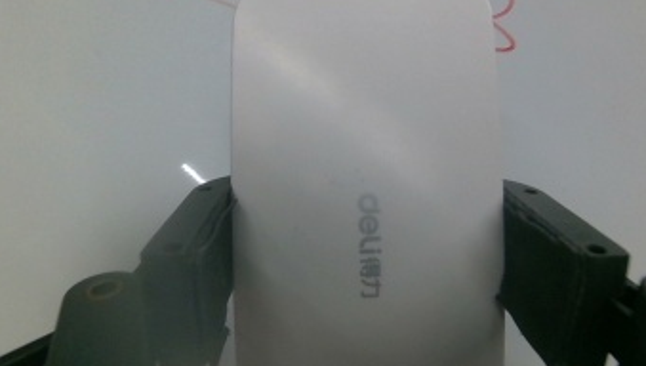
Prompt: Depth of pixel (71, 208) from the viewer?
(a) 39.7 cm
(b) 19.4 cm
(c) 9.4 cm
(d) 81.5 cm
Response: b

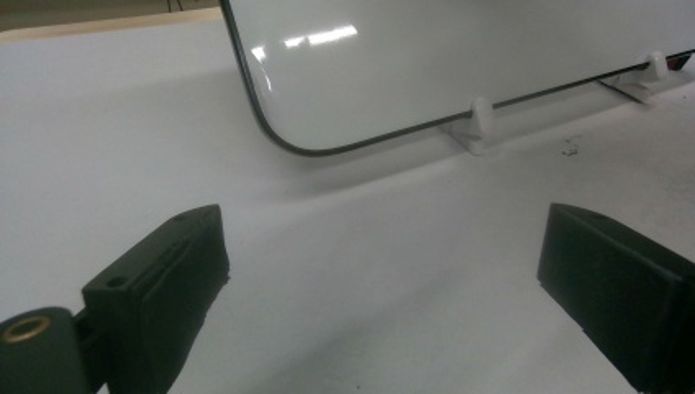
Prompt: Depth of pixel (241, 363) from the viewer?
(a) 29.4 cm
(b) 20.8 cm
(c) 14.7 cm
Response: c

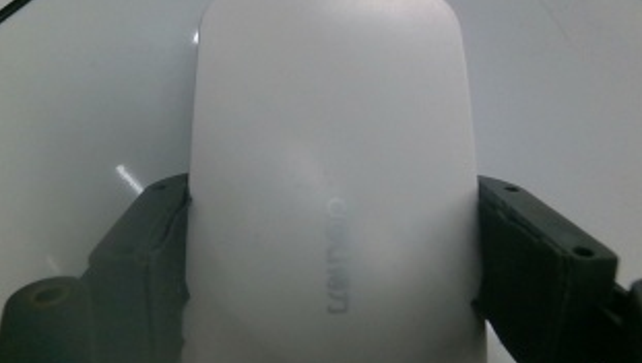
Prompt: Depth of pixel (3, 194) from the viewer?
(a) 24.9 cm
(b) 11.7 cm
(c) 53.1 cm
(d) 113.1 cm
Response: b

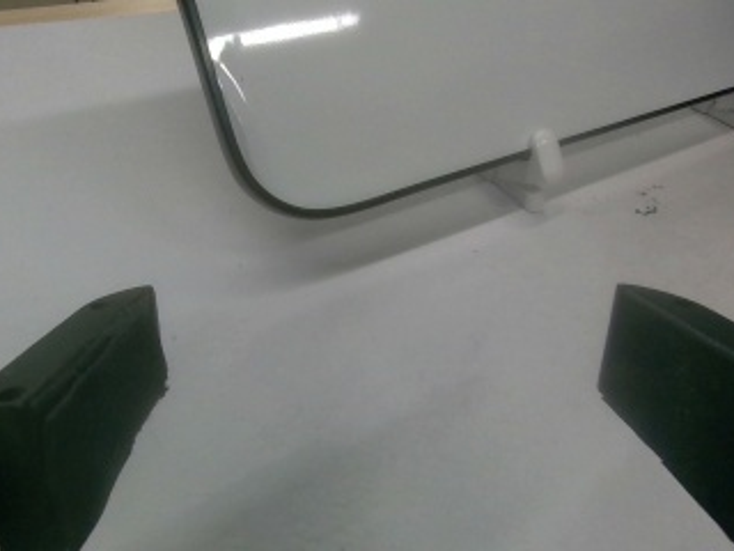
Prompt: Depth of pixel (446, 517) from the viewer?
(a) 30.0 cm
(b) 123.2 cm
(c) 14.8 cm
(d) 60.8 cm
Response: c

